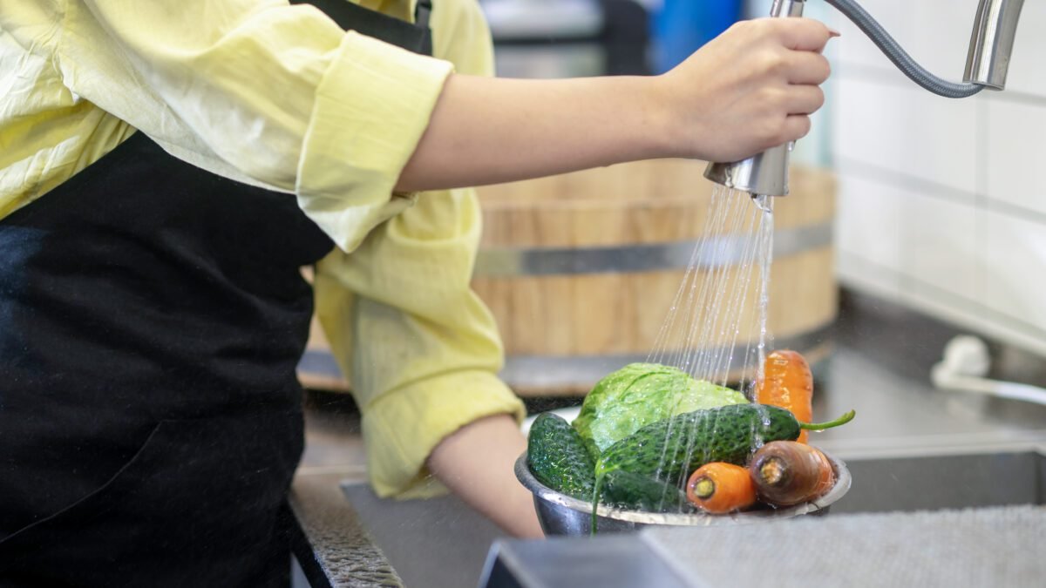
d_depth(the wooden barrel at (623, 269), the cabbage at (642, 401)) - 0.96 m.
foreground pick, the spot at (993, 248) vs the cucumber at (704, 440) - The cucumber at (704, 440).
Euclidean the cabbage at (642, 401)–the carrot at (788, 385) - 0.12 m.
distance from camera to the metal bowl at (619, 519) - 1.33 m.
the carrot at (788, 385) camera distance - 1.48 m.
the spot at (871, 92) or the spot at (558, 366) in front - The spot at (558, 366).
